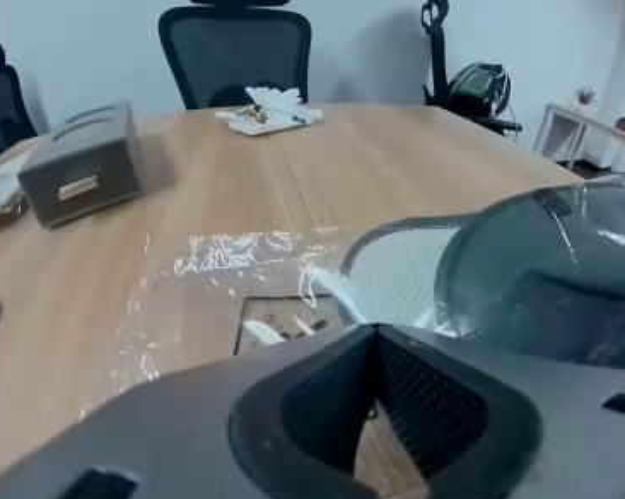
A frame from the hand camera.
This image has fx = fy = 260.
distance camera the spot at (198, 79)
(Unit: cm)

68.2 centimetres

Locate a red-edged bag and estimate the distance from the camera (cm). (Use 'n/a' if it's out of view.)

n/a

